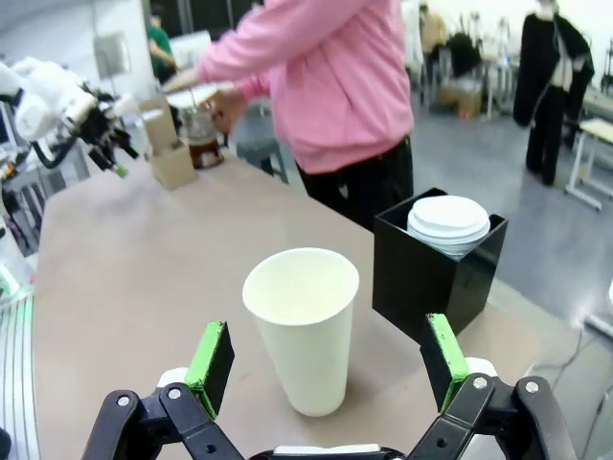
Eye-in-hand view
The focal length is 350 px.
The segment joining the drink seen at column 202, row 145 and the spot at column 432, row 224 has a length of 74cm.
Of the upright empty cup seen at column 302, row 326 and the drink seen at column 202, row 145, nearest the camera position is the upright empty cup.
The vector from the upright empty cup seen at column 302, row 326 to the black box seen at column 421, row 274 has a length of 17cm.
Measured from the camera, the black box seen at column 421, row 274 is 34cm away.
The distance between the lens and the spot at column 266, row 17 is 58cm.
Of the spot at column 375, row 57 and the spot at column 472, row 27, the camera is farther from the spot at column 472, row 27.
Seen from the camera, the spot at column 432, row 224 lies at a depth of 34cm.
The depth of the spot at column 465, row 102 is 414cm.
